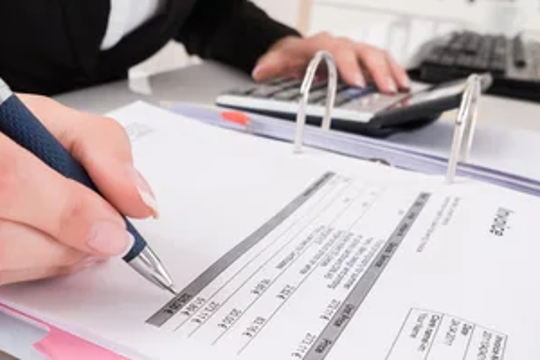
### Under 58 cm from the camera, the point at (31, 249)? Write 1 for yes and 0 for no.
1

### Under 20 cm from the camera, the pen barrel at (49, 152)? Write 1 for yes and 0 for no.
0

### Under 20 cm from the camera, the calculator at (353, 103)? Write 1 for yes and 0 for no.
0

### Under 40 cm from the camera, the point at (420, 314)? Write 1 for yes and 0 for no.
1

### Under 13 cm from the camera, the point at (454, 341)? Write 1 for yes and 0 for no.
0

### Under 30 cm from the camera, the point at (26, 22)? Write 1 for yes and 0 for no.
0

